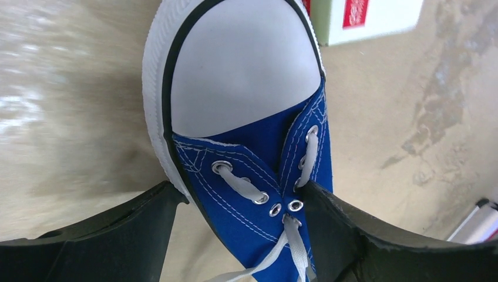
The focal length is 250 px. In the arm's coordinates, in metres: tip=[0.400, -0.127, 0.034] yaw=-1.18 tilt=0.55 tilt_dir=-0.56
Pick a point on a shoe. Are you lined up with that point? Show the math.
Shoe: at (234, 74)
Spot straight below the gripper: (239, 186)
Offset right in the picture ≈ -0.009 m
Offset up in the picture ≈ 0.070 m
Picture right, in the arm's axes = (cos(yaw), sin(yaw)) = (cos(-1.18), sin(-1.18)) = (0.381, -0.925)
Picture up, in the arm's axes = (-sin(yaw), cos(yaw)) = (0.925, 0.381)
Move = offset right · picture right + offset up · picture up = -0.009 · (0.381, -0.925) + 0.070 · (0.925, 0.381) = (0.061, 0.035) m
Goal = tip + move = (0.400, -0.127) + (0.061, 0.035) = (0.461, -0.092) m
Distance to move = √(0.061² + 0.035²) = 0.070 m
Lined up (within 0.02 m)? 0.070 ≥ 0.02, so no
